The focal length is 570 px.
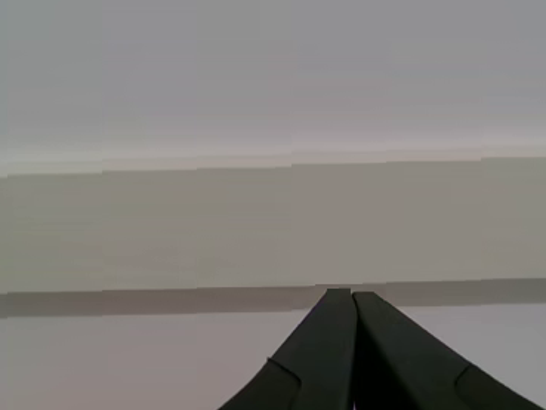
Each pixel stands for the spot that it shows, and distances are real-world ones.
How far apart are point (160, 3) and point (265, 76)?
8.8 centimetres

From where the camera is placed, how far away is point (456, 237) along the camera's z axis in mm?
475

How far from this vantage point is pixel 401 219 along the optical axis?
1.530 feet

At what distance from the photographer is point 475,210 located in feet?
1.52

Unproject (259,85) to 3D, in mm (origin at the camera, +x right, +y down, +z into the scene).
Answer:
(-9, -87, 417)

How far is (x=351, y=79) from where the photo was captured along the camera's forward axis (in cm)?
41.2

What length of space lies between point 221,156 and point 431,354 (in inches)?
14.95

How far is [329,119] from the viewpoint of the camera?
432mm

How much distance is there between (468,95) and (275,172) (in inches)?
6.25

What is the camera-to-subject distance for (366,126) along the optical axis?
0.44m

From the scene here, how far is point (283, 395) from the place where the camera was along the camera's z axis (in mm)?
66

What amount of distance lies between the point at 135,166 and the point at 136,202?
29 mm

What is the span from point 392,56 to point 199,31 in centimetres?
13.9

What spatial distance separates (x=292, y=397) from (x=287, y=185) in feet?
1.27

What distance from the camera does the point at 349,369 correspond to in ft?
0.24

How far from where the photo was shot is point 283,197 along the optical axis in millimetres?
455

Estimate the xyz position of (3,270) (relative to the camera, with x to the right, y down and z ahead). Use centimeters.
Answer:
(-23.0, 5.6, 49.8)

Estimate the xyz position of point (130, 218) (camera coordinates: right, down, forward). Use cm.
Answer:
(-11.5, 1.1, 47.1)
